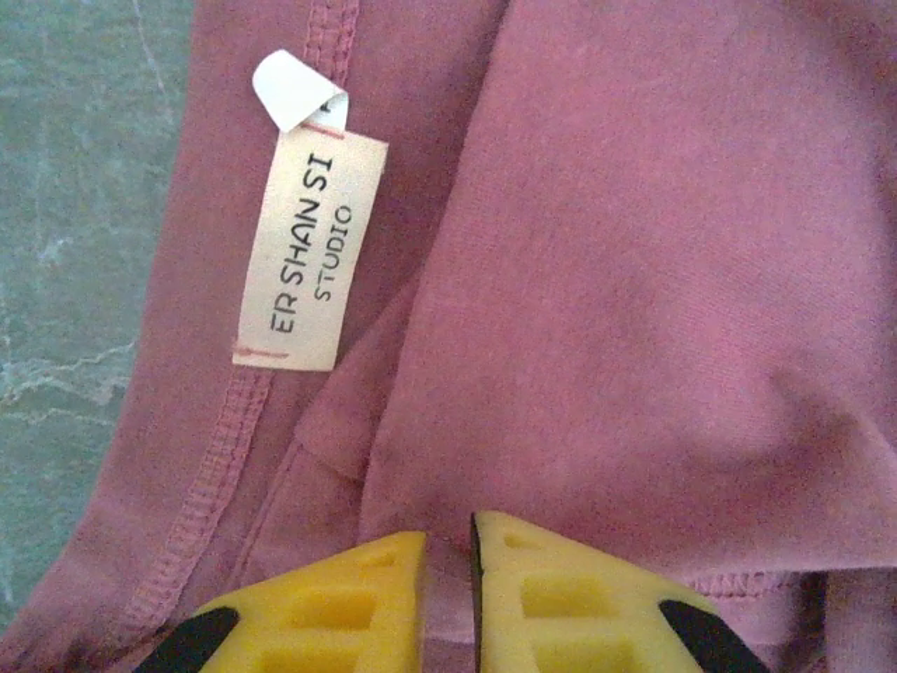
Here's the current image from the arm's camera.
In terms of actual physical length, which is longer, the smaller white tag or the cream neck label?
the cream neck label
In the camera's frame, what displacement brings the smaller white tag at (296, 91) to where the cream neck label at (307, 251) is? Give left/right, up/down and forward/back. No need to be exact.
0 inches to the right; 1 inch down; 0 inches forward
